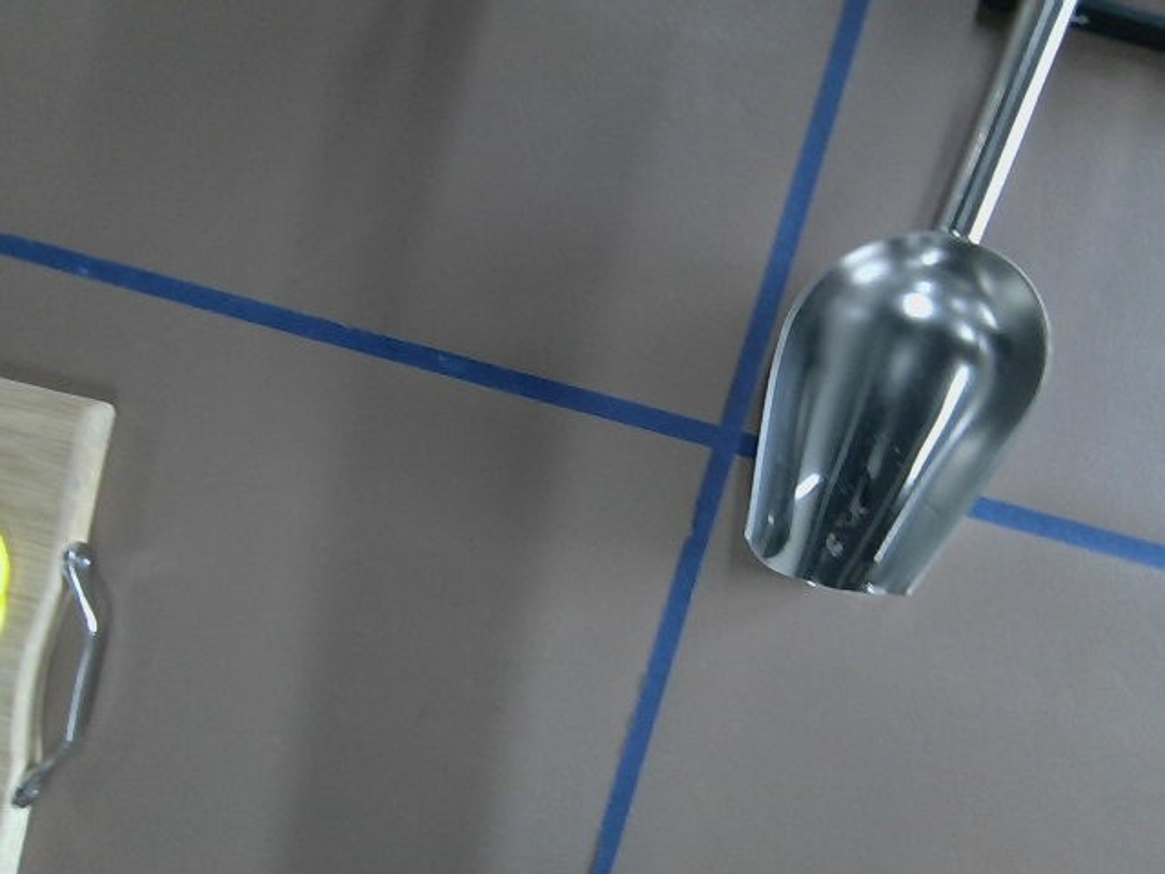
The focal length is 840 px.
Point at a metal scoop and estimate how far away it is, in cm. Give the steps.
Location: (912, 355)
Edge pixels: (858, 249), (1047, 355)
Apparent size = √((1047 - 858)² + (355 - 249)²) = 217 px
True size ≈ 7.9 cm
Depth = focal length × true size / apparent size = 840 × 7.9 / 217 = 30.6 cm
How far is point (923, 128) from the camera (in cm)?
35.0
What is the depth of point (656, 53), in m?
0.353
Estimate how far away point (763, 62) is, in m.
0.351
